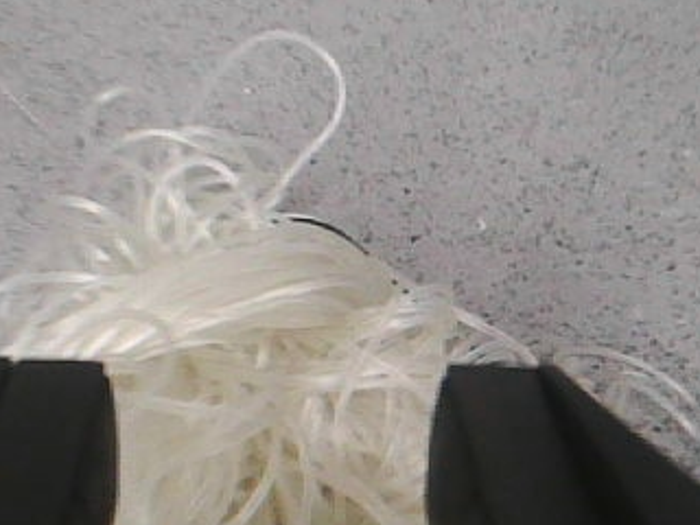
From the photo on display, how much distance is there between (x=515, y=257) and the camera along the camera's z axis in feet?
1.104

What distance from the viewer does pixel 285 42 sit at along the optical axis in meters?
0.377

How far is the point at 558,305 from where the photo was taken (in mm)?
329

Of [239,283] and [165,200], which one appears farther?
[165,200]

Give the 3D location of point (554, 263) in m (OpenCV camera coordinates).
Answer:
(0.063, 0.000, 0.336)

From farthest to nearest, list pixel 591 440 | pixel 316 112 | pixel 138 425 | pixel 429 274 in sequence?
pixel 316 112 → pixel 429 274 → pixel 138 425 → pixel 591 440

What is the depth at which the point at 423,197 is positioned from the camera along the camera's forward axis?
1.135 ft

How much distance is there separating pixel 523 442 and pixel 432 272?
23.0cm

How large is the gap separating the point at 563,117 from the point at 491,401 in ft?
0.879

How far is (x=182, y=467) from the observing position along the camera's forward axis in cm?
21.7

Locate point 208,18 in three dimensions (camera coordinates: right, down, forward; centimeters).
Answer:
(-5.1, -8.8, 38.2)

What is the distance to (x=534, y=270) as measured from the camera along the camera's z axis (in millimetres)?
334

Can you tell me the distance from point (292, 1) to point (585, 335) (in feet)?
0.526

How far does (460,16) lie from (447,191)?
0.249ft

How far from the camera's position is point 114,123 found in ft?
1.174

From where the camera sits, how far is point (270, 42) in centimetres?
37.7

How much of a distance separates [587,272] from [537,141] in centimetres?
5.0

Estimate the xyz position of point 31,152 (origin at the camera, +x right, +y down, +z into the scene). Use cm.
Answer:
(-10.6, -3.7, 35.1)

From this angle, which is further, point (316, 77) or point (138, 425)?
point (316, 77)

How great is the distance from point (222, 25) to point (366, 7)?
0.053 m

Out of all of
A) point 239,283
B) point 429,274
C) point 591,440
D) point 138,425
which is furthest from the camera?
point 429,274

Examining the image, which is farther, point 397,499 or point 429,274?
point 429,274

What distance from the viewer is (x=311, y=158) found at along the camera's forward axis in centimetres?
35.3
